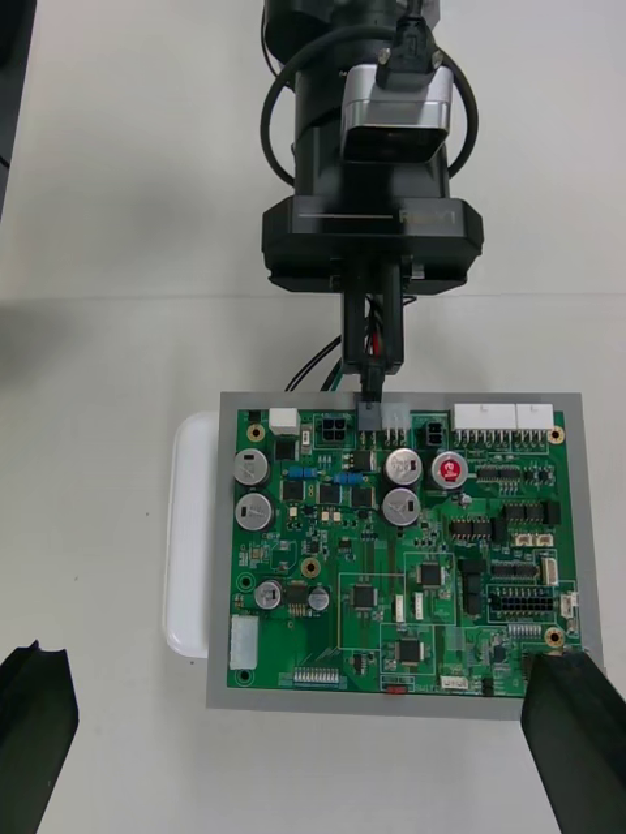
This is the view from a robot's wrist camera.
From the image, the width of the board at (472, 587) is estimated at 16.9 centimeters.
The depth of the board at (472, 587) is 24.6 centimeters.
